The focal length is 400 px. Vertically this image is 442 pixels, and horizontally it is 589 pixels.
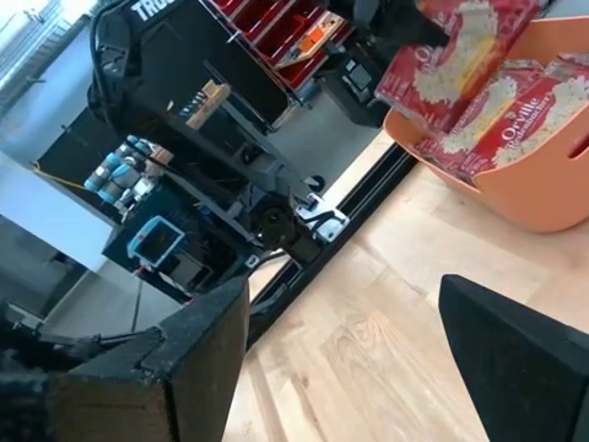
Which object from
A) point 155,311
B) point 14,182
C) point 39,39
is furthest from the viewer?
point 14,182

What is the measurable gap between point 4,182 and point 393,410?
537.8cm

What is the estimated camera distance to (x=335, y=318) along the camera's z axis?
54.2cm

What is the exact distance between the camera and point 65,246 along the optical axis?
15.978 feet

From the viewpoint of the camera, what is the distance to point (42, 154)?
418.2 centimetres

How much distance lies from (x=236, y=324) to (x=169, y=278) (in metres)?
2.75

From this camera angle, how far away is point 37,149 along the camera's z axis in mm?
4427

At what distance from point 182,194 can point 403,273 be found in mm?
2291

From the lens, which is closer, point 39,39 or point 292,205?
point 292,205

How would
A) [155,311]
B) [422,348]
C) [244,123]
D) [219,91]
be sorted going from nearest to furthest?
[422,348], [219,91], [244,123], [155,311]

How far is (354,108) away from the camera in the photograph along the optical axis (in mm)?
2872

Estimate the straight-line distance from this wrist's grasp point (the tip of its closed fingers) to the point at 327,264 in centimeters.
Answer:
53.5

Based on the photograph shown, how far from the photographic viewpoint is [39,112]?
14.277 ft

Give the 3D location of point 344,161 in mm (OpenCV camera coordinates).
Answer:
(351, -418, 2788)

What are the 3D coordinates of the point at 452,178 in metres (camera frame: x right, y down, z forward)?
(0.176, -0.047, 0.437)

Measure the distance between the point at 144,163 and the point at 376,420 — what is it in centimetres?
247.3

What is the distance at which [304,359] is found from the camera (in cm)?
53.5

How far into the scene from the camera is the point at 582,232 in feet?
1.19

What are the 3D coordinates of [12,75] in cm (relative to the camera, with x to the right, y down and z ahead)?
(-280.4, -144.9, 400.0)

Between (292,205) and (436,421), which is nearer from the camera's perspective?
(436,421)

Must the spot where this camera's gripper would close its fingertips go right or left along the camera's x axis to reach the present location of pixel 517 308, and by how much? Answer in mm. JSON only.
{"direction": "right", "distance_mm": 33}

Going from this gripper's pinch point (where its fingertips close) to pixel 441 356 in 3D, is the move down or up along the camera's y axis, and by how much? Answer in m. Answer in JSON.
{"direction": "down", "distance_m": 0.116}

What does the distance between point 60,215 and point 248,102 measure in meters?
2.69

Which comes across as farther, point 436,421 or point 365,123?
point 365,123

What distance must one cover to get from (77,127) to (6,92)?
2.822 ft

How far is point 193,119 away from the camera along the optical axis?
253.3 cm

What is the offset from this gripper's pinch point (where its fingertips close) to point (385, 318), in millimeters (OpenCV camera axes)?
(97, 98, 365)
